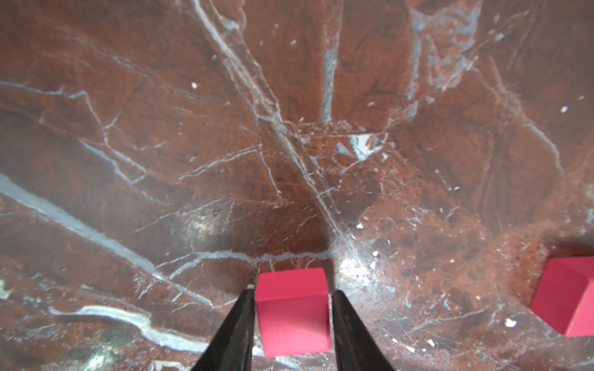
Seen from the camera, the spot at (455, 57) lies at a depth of 7 centimetres.
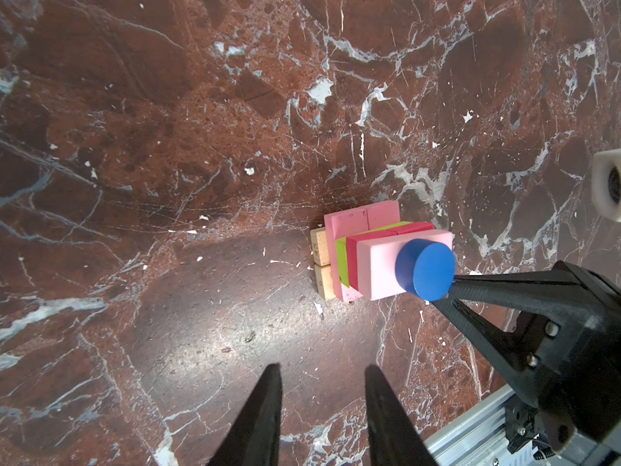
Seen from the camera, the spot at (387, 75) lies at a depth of 21 centimetres.
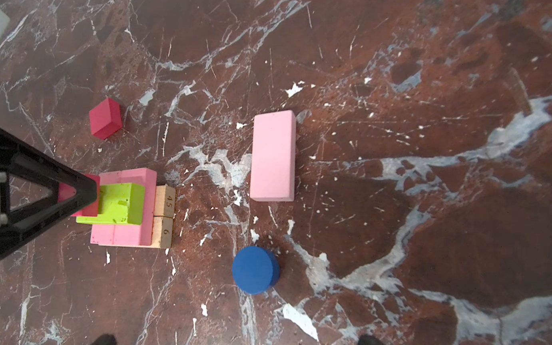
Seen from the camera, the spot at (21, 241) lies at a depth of 13 centimetres.
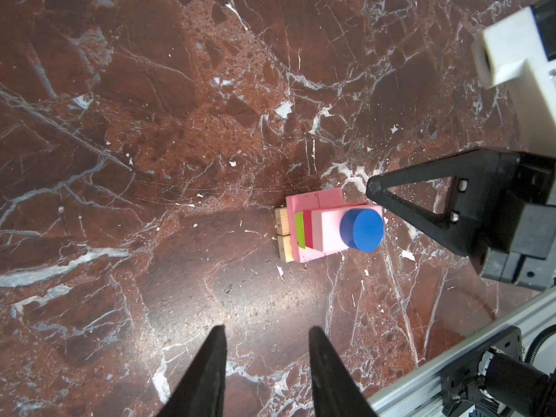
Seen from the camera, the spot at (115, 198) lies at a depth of 19 centimetres.
